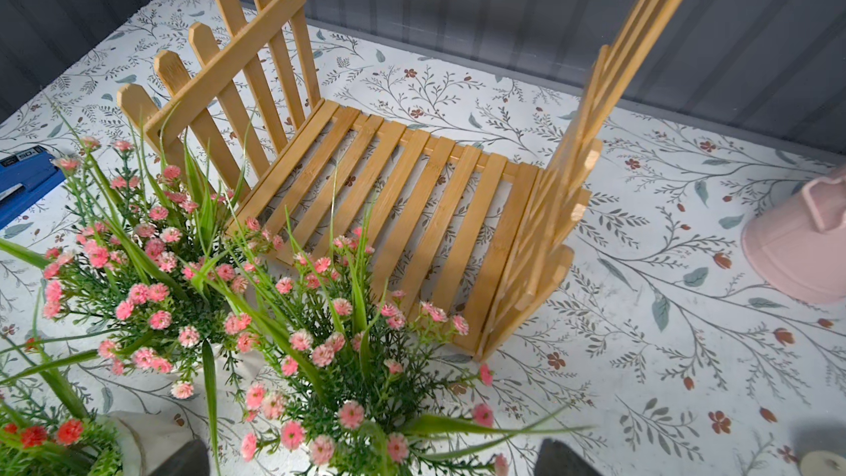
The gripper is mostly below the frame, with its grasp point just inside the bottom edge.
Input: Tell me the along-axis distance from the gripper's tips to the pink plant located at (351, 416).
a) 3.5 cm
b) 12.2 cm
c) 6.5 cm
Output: a
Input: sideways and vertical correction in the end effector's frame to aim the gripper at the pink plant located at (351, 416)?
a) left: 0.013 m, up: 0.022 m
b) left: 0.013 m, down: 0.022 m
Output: b
